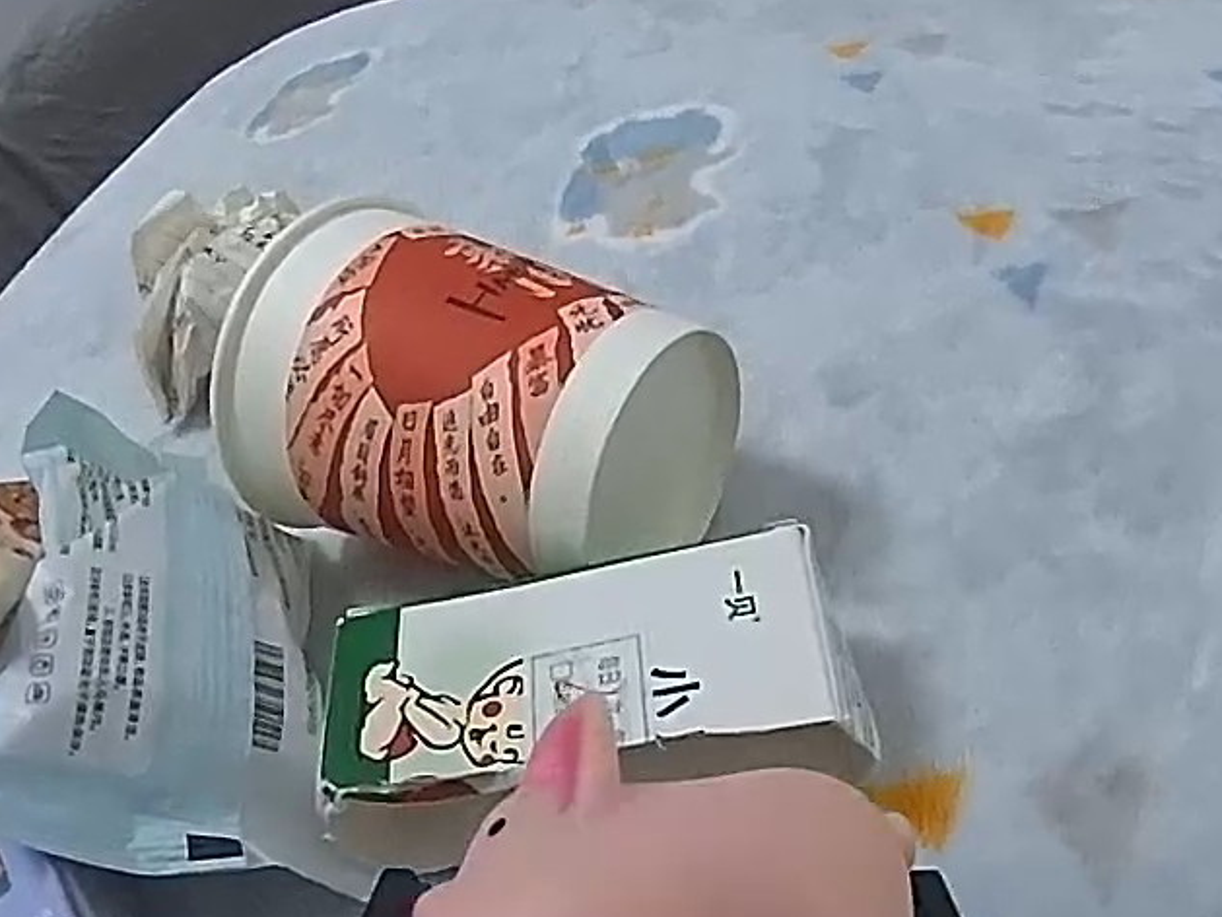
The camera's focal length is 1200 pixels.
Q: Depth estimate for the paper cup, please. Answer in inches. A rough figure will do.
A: Around 8 inches.
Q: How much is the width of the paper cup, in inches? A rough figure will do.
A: Around 2 inches.
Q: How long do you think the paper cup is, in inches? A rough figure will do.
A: Around 4 inches.
